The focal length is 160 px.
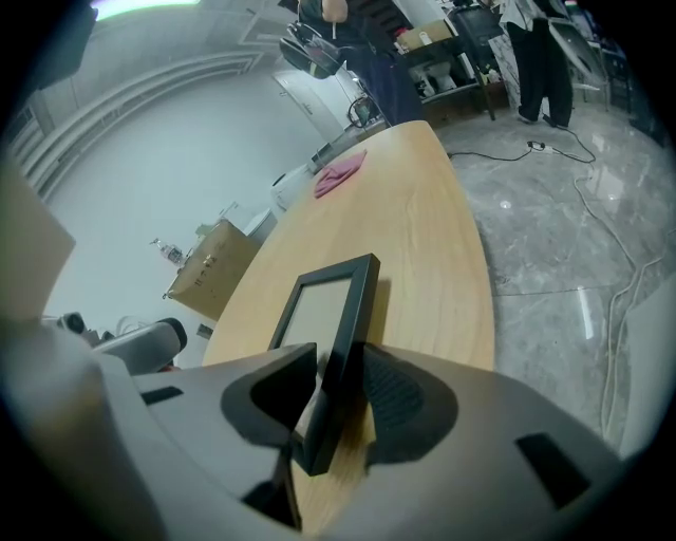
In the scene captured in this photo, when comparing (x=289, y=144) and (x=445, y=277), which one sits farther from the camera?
(x=289, y=144)

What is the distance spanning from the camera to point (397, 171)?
0.23 metres

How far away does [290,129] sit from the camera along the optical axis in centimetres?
214.1

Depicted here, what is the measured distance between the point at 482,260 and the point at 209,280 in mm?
1040

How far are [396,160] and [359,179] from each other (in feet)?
0.27

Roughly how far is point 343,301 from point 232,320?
0.938ft

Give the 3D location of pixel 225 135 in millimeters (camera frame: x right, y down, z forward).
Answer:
(-1350, -1591, 1368)

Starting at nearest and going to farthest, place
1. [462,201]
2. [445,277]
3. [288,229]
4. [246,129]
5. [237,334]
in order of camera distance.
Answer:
[445,277]
[462,201]
[237,334]
[288,229]
[246,129]

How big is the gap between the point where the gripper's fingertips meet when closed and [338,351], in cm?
1.2

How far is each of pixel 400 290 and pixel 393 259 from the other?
32 mm

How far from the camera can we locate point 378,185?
23.6 centimetres

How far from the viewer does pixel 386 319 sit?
111 mm

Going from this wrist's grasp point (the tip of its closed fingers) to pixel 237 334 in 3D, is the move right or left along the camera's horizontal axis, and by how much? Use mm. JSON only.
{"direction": "left", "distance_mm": 168}

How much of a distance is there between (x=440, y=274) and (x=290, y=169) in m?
2.60

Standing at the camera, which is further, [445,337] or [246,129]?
[246,129]

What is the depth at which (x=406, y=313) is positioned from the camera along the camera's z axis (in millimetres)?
104

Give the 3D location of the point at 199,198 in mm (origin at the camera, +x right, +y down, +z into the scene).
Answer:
(-1372, -685, 1225)

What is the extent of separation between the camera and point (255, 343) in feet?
0.63

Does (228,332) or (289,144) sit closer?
(228,332)

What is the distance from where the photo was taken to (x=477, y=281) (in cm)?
8.4

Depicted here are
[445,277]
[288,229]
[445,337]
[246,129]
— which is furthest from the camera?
[246,129]

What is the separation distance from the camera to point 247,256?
3.019 feet

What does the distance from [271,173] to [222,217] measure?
39.38 inches

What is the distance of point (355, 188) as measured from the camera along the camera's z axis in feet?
0.92

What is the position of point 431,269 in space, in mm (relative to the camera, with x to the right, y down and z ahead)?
(71, 2, 110)

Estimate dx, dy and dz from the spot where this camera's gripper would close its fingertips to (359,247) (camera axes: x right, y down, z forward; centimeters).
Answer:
(3.2, -7.4, 7.0)

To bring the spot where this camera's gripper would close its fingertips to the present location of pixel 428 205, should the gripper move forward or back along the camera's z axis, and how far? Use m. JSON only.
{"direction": "forward", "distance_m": 0.040}
